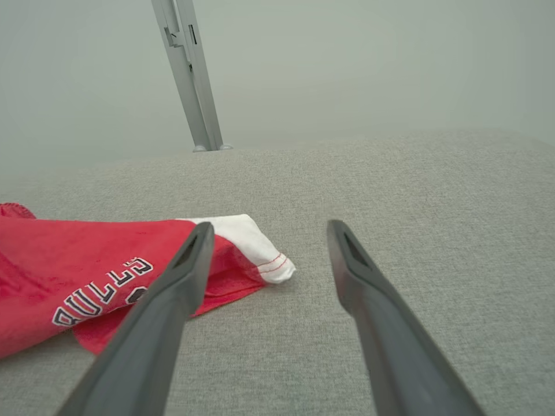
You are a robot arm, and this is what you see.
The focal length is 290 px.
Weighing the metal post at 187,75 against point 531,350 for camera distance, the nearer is point 531,350.
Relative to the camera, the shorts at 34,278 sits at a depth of 0.187 m.
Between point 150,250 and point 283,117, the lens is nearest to point 150,250.
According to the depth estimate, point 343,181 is 0.305 m from the camera.
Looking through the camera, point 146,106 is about 0.650 m away.
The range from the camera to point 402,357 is 0.063 m.
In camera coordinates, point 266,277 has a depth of 0.194 m.
